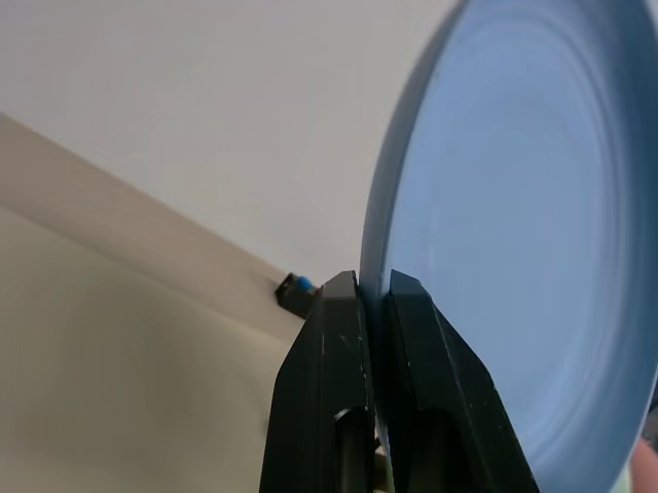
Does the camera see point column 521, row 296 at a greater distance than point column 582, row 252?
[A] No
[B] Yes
A
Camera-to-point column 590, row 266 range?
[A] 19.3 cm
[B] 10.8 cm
A
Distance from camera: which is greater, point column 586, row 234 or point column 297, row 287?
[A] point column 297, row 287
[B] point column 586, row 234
A
